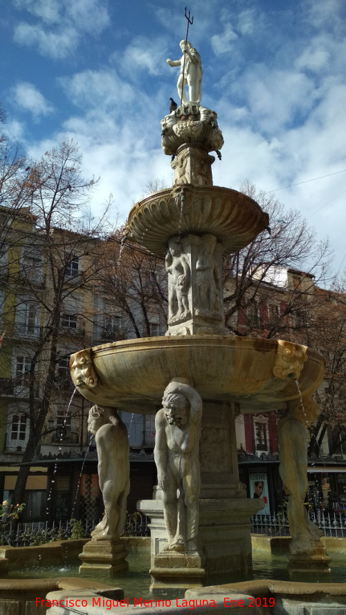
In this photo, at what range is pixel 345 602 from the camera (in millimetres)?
3865

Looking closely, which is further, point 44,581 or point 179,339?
point 179,339

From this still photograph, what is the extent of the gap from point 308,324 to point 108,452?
51.7 ft

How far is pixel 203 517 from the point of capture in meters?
5.66

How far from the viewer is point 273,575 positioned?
19.3 feet

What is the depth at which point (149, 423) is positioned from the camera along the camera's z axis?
29.5 m

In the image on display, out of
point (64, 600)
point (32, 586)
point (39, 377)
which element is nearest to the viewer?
point (64, 600)

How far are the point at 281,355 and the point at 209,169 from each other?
3.87 m

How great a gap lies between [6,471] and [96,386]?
21.6m

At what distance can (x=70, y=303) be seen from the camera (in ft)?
89.6

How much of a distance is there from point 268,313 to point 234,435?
16.2m

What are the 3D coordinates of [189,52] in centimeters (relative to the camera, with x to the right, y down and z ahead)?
(29, -438, 896)

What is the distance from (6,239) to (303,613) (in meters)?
14.8

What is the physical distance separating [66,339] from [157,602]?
62.5 feet

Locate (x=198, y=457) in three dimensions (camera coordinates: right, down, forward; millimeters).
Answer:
(283, 1639, 5684)

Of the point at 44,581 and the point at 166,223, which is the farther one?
the point at 166,223

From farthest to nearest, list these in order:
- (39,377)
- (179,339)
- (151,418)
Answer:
(151,418) > (39,377) > (179,339)

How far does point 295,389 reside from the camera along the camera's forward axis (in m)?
6.15

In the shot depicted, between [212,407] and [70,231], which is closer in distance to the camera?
[212,407]

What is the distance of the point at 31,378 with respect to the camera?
55.8 ft

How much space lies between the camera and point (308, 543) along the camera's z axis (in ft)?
20.0

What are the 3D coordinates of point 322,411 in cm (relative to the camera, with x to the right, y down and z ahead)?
(682, 473, 2370)

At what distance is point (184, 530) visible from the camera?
5.05 metres
